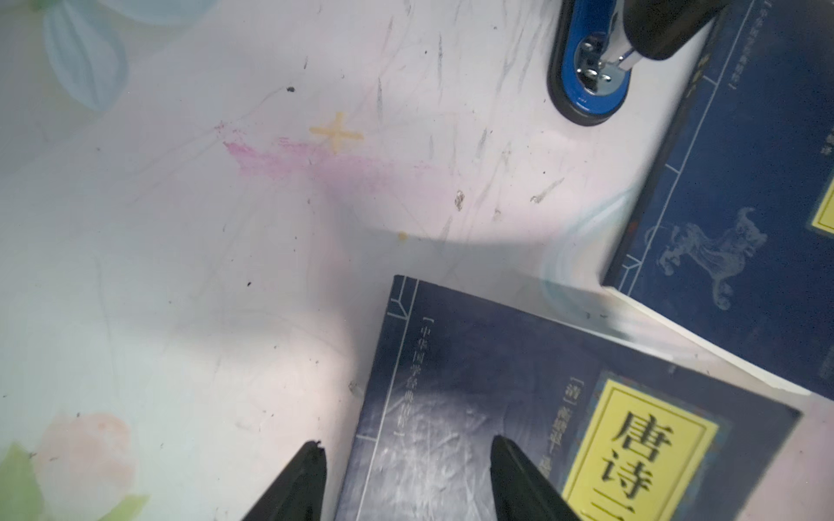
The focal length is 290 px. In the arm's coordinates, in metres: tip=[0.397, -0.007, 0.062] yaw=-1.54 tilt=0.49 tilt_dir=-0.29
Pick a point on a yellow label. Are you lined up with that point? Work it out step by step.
Yellow label: pixel (647, 440)
Where the gripper would land: (395, 400)
Error right in the picture ≈ 0.093 m
Error up in the picture ≈ -0.008 m
Picture right, in the arm's axes = (cos(yaw), sin(yaw)) = (cos(-1.54), sin(-1.54)) = (0.031, -1.000)
Picture up, in the arm's axes = (-sin(yaw), cos(yaw)) = (1.000, 0.031)
Move = error right × picture right + error up × picture up = 0.093 × (0.031, -1.000) + (-0.008) × (1.000, 0.031) = (-0.005, -0.093) m
Target = tip + move = (0.397, -0.007) + (-0.005, -0.093) = (0.392, -0.100) m
Length of the move = √((-0.005)² + (-0.093)²) = 0.093 m
Lined up (within 0.02 m)? 0.093 ≥ 0.02, so no
